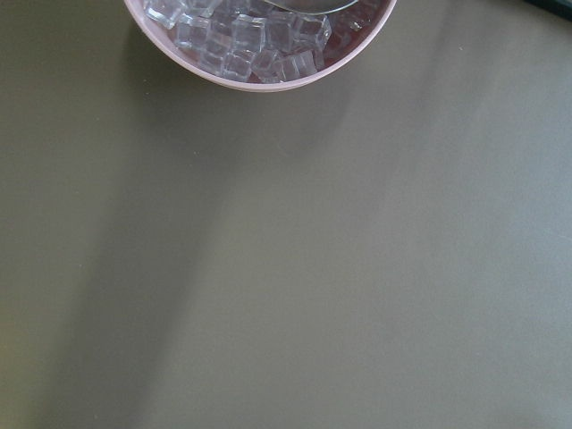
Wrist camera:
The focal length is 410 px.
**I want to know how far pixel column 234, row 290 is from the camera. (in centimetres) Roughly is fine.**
about 38 cm

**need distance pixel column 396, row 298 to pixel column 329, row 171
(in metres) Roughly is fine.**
about 0.13 m

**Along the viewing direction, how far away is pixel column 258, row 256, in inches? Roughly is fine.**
about 15 in

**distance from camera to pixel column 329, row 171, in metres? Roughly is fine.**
about 0.38 m

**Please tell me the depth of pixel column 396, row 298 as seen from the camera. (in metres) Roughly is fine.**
about 0.39 m

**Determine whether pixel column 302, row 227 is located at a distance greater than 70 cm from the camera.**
nope

